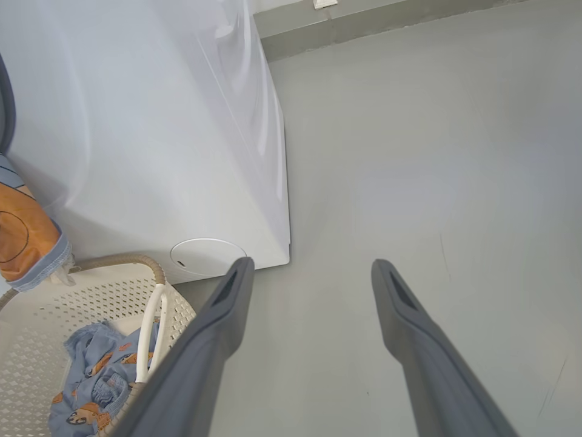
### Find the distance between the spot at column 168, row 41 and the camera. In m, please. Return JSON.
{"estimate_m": 0.205}

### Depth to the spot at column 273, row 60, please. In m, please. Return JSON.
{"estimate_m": 0.859}

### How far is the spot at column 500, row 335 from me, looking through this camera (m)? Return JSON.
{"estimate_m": 0.334}

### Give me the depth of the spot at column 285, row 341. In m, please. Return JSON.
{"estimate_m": 0.403}

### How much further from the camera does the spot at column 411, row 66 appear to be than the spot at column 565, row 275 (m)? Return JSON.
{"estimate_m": 0.339}

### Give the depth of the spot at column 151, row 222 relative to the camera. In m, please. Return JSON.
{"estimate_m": 0.359}

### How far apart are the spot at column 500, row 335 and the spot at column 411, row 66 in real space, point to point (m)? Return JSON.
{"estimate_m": 0.617}

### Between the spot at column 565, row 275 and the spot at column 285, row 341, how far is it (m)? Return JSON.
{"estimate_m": 0.371}

